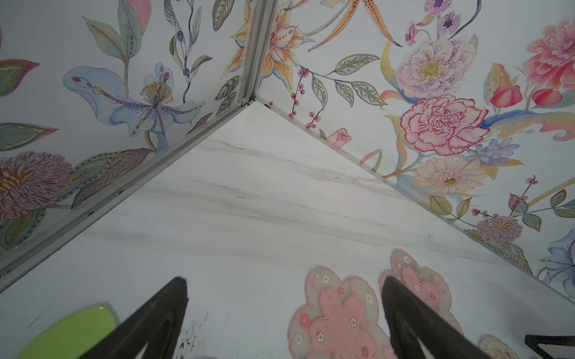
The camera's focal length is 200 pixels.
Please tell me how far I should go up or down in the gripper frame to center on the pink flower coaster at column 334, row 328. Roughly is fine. down by 21 centimeters
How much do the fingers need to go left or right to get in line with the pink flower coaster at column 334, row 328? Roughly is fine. right by 7 centimeters
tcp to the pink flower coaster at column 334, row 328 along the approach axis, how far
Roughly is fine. approximately 9 centimeters
